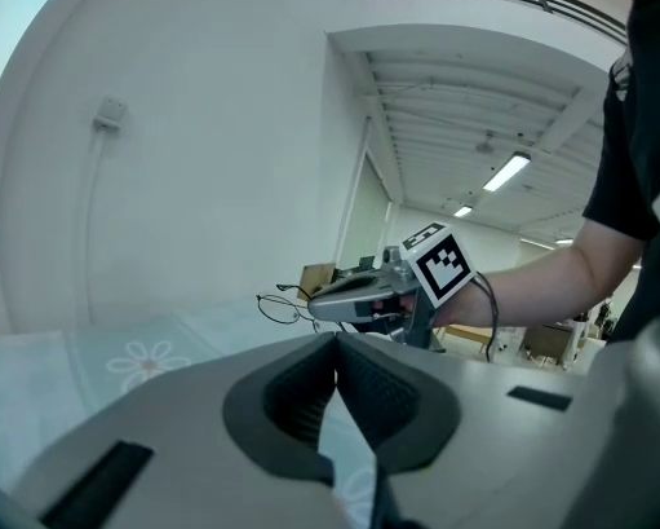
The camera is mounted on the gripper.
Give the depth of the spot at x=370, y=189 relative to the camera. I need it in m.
3.01 meters
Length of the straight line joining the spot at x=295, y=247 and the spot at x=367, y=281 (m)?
1.13 meters
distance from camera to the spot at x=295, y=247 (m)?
1.34 meters
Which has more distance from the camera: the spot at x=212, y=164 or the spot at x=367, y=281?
The spot at x=212, y=164
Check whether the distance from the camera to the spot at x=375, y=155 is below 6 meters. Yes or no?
Yes
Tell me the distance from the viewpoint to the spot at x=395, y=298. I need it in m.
0.21 meters
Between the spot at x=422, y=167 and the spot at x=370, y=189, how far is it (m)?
1.06 meters
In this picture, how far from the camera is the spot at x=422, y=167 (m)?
2.92 meters
